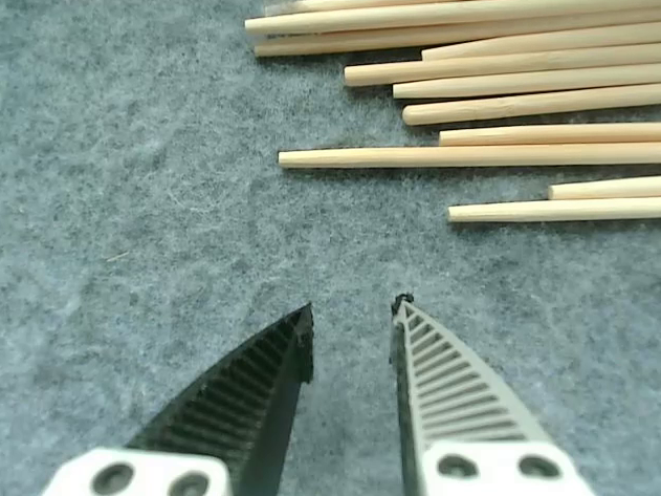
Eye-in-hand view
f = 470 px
If you stretched a string from the spot at (293, 435) straight to the spot at (372, 25), how long would it be? A rough figure will do.
approx. 12cm
What distance is the spot at (95, 295) from the camera at? A rough figure will do.
approx. 14cm
Please determine whether the spot at (417, 342) is closer to the camera than the spot at (564, 476). Return a boolean.
false
I'd like the distance from the camera to the spot at (86, 217). A rough figure will do.
approx. 14cm
distance camera the spot at (351, 23)
A rough figure will do.
approx. 13cm
Please give distance of the spot at (417, 342) from the spot at (95, 295). A rough figure will do.
approx. 9cm
How far from the camera would you say the spot at (293, 435) is? A rough figure will do.
approx. 13cm
